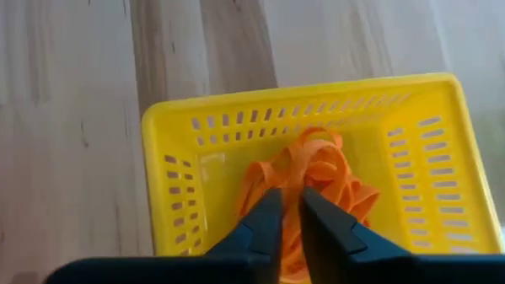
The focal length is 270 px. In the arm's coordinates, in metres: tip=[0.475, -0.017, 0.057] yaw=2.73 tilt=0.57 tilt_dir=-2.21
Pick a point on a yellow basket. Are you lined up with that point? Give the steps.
Yellow basket: at (399, 116)
Spot straight below the gripper: (270, 200)
Offset right in the image ≈ 0.076 m
Offset up in the image ≈ 0.052 m
Image right, in the arm's axes = (cos(yaw), sin(yaw)) = (cos(2.73), sin(2.73)) = (-0.916, 0.400)
Image up, in the arm's axes = (-sin(yaw), cos(yaw)) = (-0.400, -0.916)
Move = offset right × image right + offset up × image up = 0.076 × (-0.916, 0.400) + 0.052 × (-0.400, -0.916) = (-0.090, -0.017) m
New position = tip + move = (0.475, -0.017) + (-0.090, -0.017) = (0.385, -0.034) m
Length of the move = √((-0.090)² + (-0.017)²) = 0.092 m
Lined up (within 0.02 m)? 0.092 ≥ 0.02, so no
